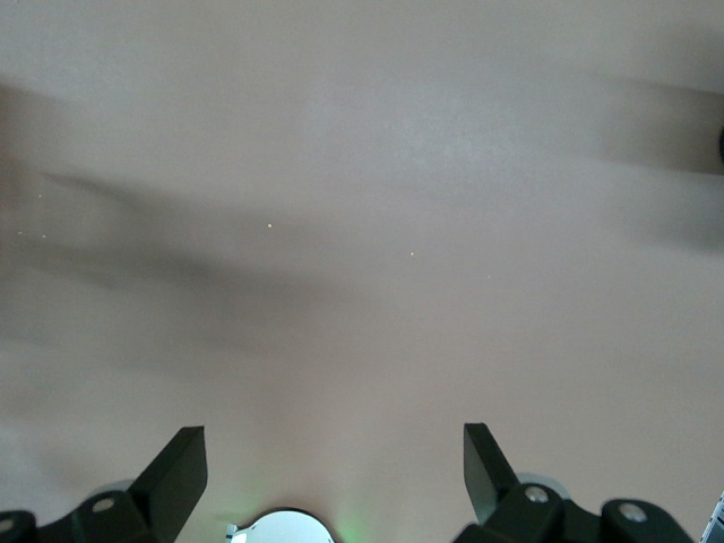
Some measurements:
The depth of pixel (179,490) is thirteen centimetres.
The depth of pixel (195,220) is sixty centimetres.
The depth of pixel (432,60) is fifty-five centimetres.
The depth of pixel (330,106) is fifty-six centimetres.
